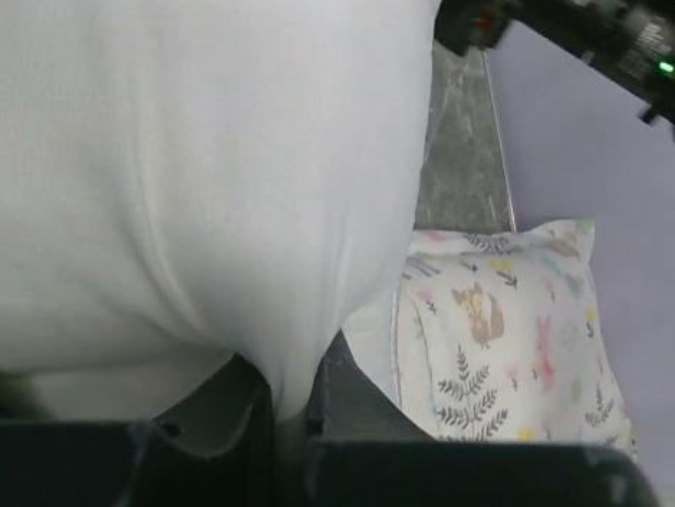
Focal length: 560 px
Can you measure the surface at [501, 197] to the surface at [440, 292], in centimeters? 31.5 centimeters.
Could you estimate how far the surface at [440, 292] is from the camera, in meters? 0.500 meters.
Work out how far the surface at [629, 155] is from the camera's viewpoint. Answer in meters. 0.712 meters.
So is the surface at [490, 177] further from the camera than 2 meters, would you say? No.
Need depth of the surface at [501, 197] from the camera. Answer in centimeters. 76.5 centimeters.
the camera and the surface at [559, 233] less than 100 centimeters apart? Yes.
